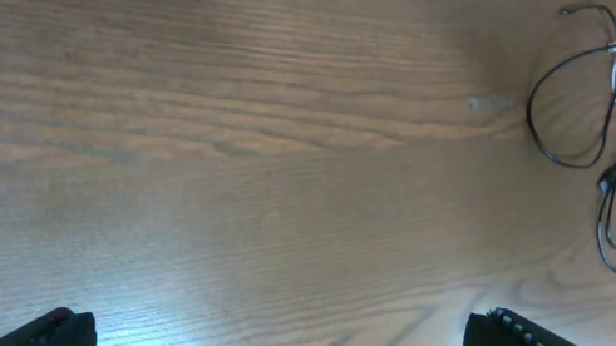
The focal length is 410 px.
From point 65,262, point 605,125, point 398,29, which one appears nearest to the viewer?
point 65,262

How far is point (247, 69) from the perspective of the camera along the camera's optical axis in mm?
348

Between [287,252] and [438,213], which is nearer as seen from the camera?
[287,252]

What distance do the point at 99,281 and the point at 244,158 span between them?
5.73 inches

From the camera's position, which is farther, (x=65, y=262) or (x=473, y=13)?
(x=473, y=13)

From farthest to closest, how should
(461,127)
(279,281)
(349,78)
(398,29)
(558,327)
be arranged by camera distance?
1. (558,327)
2. (461,127)
3. (398,29)
4. (349,78)
5. (279,281)

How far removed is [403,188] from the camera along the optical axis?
17.01 inches

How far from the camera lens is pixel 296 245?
0.367 meters

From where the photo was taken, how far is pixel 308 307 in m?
0.371

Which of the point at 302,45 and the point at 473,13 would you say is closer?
the point at 302,45

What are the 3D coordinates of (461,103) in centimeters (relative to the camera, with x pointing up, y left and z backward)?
(7.9, -17.4, -48.0)

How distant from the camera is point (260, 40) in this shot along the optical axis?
1.161 ft

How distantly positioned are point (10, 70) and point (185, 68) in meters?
0.118

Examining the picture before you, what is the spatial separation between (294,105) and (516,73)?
12.83 inches

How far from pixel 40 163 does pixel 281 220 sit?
0.625 feet

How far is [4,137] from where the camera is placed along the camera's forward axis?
25.7 cm

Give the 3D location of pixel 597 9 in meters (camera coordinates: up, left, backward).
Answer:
(0.242, -0.428, -0.635)

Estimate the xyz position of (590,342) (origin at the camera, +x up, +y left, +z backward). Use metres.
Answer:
(-0.251, -0.415, -0.611)

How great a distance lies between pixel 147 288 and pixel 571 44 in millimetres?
633

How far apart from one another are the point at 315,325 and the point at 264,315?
5.5 cm

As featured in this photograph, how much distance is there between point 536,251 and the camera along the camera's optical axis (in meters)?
0.547

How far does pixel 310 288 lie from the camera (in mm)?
373

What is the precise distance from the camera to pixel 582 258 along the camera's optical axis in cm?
60.4
